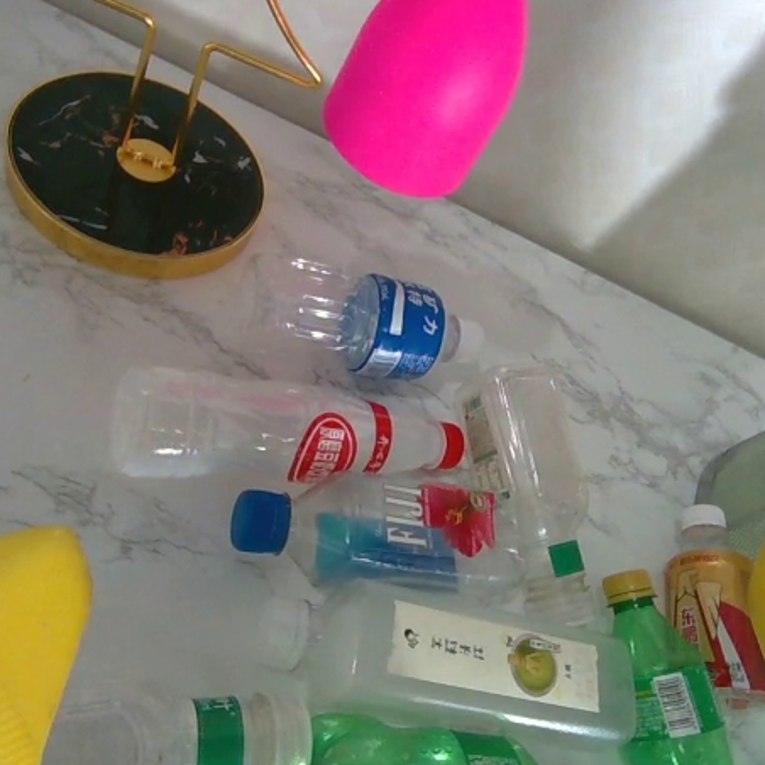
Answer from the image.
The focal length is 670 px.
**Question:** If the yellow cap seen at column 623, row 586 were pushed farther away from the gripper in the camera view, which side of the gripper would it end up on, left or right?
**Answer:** right

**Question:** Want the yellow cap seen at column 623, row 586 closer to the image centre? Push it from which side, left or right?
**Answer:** right

